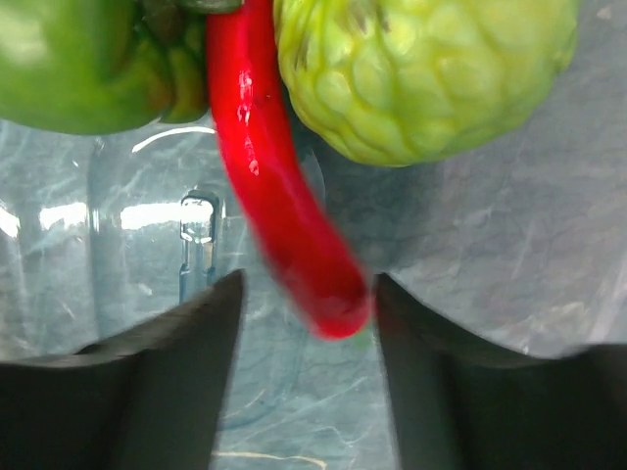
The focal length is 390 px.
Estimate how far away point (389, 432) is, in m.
0.219
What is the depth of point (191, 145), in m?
0.151
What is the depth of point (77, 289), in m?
0.177
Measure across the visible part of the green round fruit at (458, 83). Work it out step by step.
Actual size ≈ 6.0 cm
Edges: (285, 83), (553, 83)
Size in pixels = 553 − 285 = 268 px
